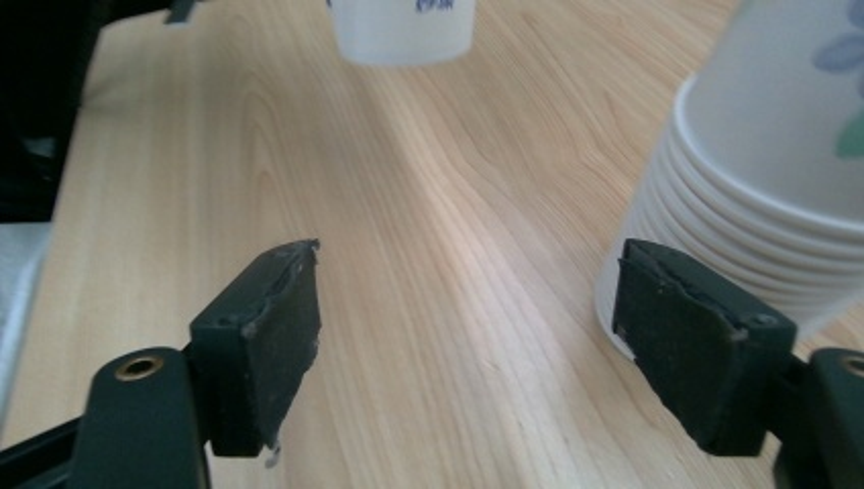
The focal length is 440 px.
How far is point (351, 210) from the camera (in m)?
0.247
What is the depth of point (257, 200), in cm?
25.7
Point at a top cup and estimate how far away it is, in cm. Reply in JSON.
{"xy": [775, 100], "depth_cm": 9.3}
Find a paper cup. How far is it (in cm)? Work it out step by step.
Pixel: (392, 31)
Endpoints: (337, 32), (471, 32)
Size in the image = 471 − 337 = 134 px
Actual size ≈ 4.9 cm
Distance = focal length × actual size / size in the image = 440 × 4.9 / 134 = 16.1 cm
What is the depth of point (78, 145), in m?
0.299
